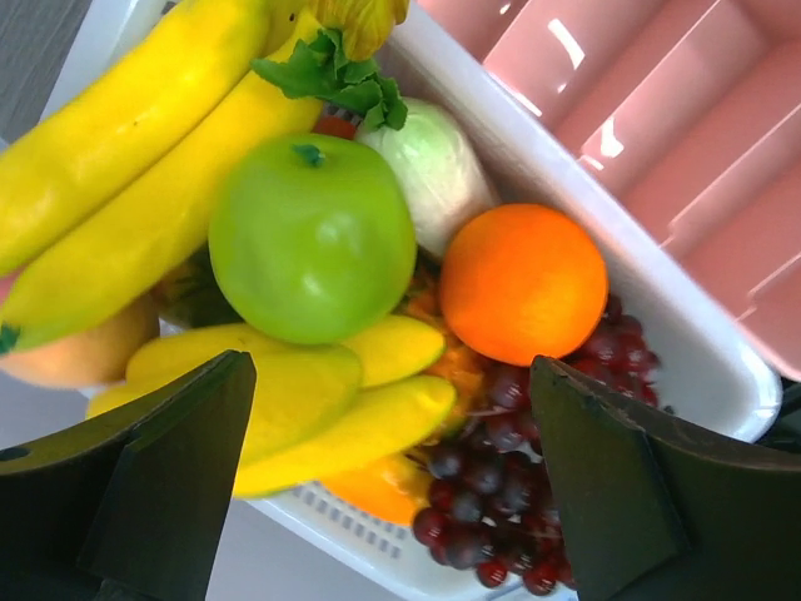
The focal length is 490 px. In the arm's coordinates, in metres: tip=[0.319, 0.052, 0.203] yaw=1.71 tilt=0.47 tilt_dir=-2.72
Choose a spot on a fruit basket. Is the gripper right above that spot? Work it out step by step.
Fruit basket: at (651, 313)
Going straight down, the gripper lands at: (411, 292)
Gap right in the picture ≈ 0.116 m
Gap up in the picture ≈ -0.027 m
Picture right, in the arm's axes = (cos(yaw), sin(yaw)) = (cos(1.71), sin(1.71)) = (-0.139, 0.990)
Picture up, in the arm's axes = (-sin(yaw), cos(yaw)) = (-0.990, -0.139)
Move = gap right · picture right + gap up · picture up = 0.116 · (-0.139, 0.990) + (-0.027) · (-0.990, -0.139) = (0.011, 0.119) m
Goal = tip + move = (0.319, 0.052) + (0.011, 0.119) = (0.330, 0.171) m
Distance to move = √(0.011² + 0.119²) = 0.120 m
Lined up (within 0.02 m)? 0.120 ≥ 0.02, so no
